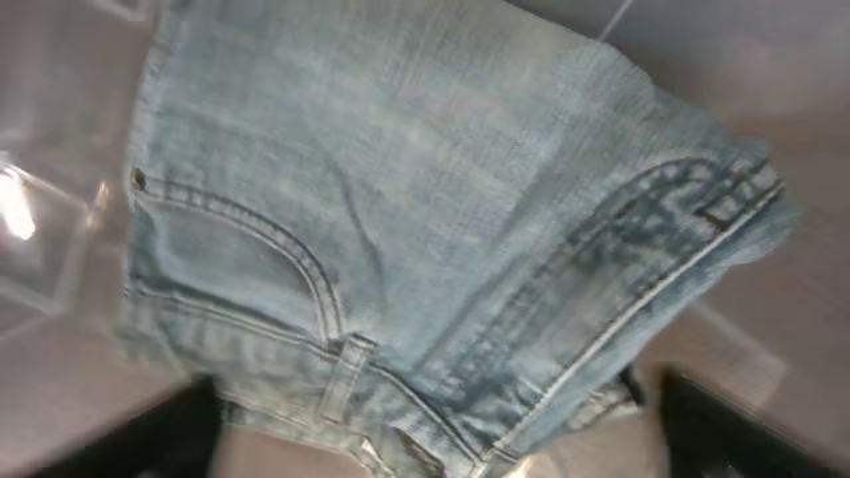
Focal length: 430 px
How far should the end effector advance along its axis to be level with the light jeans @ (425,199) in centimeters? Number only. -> 9.5
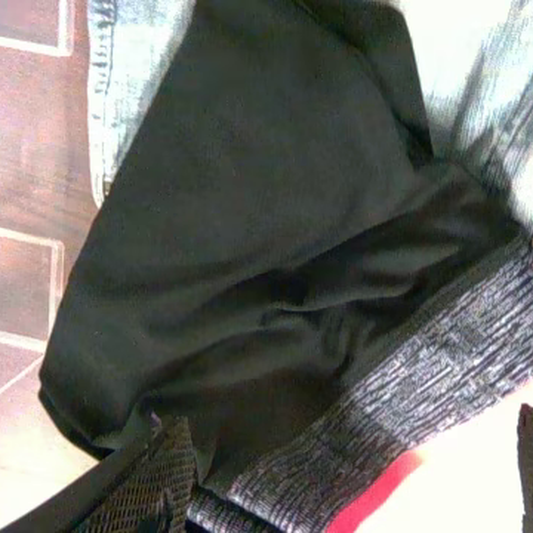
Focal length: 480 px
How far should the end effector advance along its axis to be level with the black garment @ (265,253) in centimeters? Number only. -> 12.2
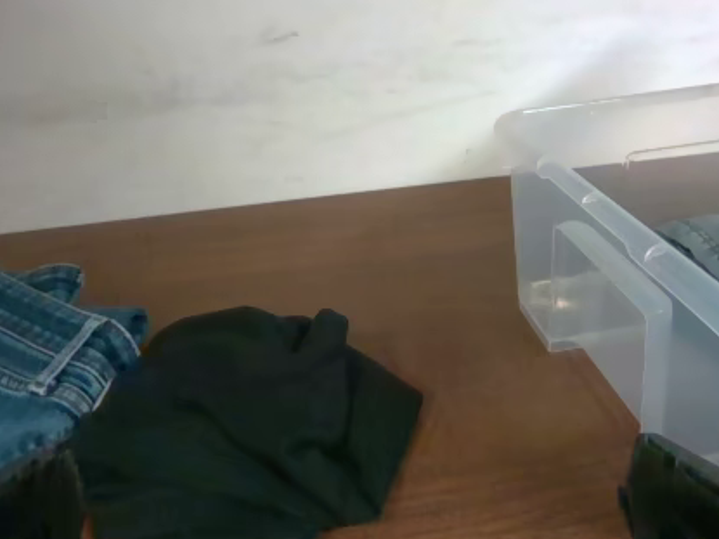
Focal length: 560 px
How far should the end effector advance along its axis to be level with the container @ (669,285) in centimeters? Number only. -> 10.9
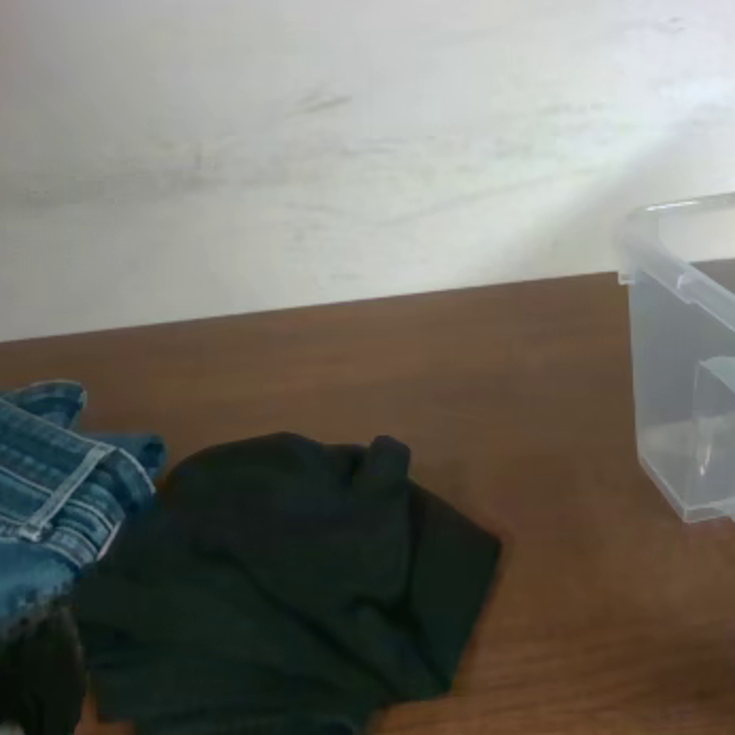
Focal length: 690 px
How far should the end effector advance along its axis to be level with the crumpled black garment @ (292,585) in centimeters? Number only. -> 15.6
